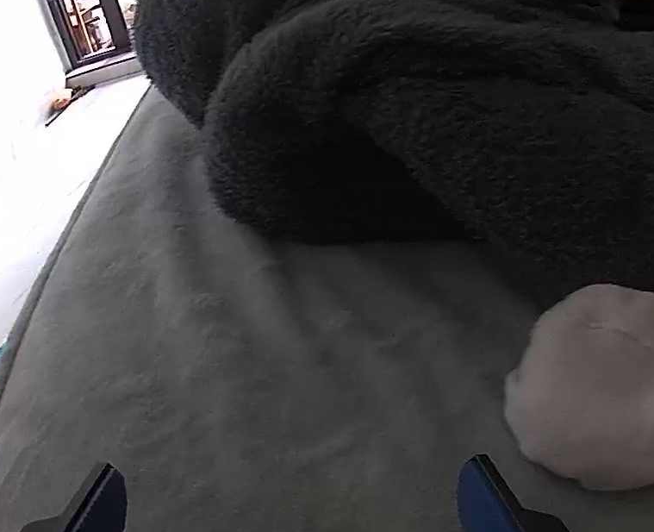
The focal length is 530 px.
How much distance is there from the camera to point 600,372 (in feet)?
0.51

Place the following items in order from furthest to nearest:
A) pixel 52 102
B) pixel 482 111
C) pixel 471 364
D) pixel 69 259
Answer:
pixel 52 102, pixel 69 259, pixel 471 364, pixel 482 111

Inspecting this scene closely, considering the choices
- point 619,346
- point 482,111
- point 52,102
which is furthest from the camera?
point 52,102

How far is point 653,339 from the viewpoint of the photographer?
0.502 ft

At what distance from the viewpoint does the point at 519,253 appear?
0.20m

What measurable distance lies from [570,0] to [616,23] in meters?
0.05

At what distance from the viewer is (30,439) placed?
192mm

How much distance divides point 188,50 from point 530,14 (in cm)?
19.5

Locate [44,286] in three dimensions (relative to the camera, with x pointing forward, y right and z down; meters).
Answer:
(0.294, -0.174, 0.010)

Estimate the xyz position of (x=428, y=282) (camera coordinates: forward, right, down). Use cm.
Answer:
(24.4, 4.7, 0.7)

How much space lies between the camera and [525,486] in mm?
160

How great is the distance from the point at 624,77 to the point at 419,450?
187mm

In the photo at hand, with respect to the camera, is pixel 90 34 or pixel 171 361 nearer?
pixel 171 361

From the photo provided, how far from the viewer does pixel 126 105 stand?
5.580ft

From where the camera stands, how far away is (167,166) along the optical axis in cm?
35.2

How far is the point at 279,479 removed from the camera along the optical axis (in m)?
0.17

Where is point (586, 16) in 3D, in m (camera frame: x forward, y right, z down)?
(0.304, 0.178, -0.174)

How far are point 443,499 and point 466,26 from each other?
170 millimetres

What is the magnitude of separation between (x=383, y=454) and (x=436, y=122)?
4.71 inches

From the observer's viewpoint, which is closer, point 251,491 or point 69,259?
point 251,491

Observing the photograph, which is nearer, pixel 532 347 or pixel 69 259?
pixel 532 347

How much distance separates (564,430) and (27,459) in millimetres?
207

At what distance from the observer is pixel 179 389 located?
0.20 meters
